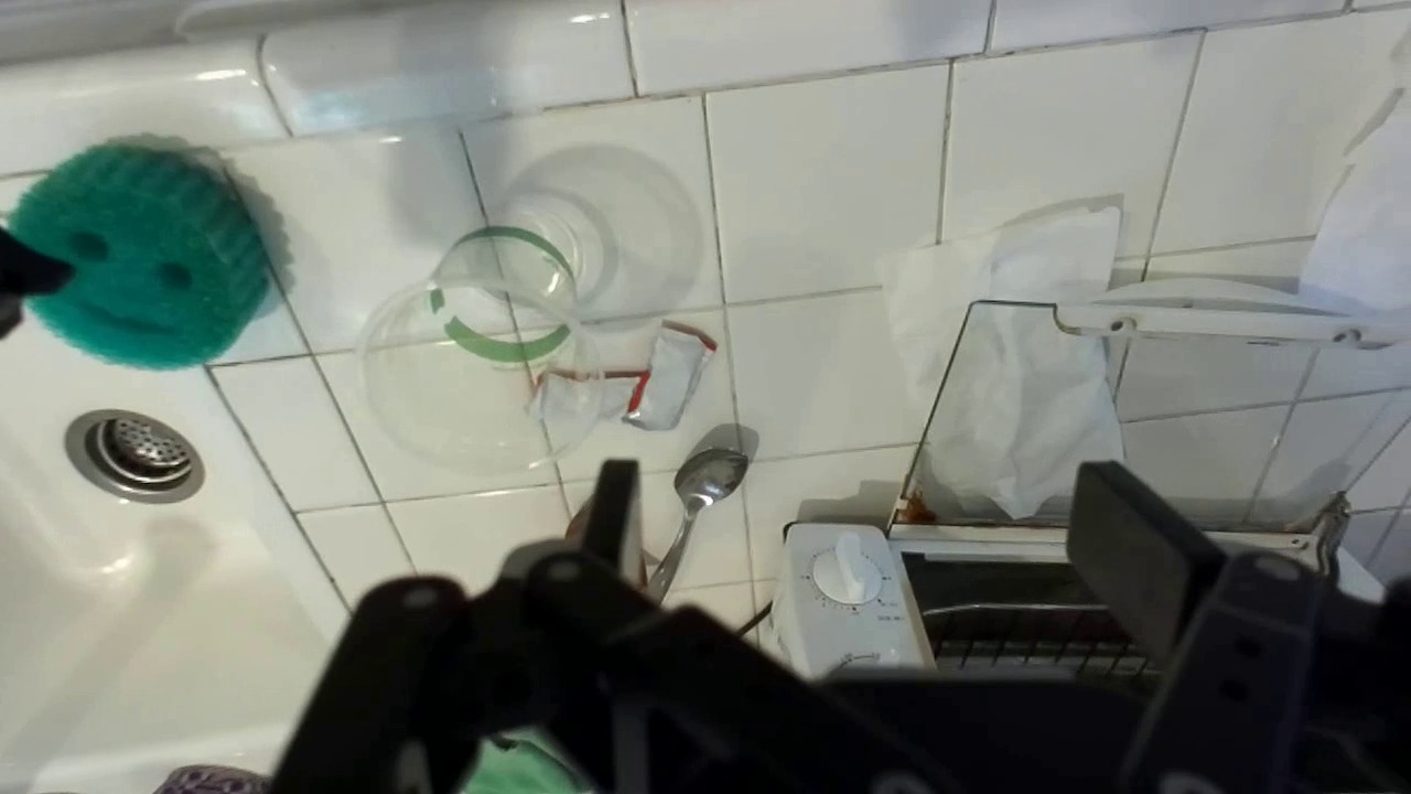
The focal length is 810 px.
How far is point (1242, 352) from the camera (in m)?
0.46
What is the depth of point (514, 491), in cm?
49.9
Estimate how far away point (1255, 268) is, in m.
0.43
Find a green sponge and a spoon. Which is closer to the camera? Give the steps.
Green sponge: pixel (129, 213), depth ≈ 34.0 cm
Spoon: pixel (712, 472), depth ≈ 46.6 cm
Depths: 34.0 < 46.6
Answer: green sponge
